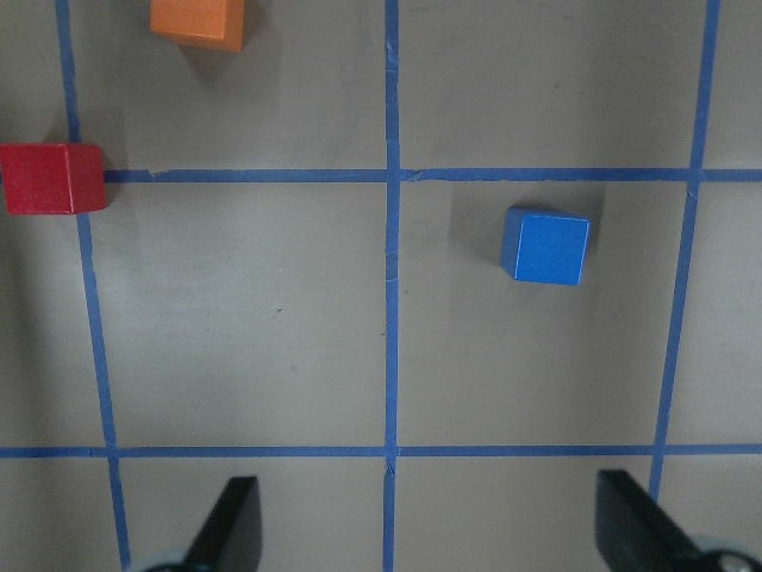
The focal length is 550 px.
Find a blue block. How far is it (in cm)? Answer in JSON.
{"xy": [543, 241], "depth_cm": 39.8}
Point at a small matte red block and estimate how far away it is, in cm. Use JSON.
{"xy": [49, 178], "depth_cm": 38.6}
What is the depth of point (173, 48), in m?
0.414
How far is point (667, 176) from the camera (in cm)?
43.7
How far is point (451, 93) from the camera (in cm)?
42.2
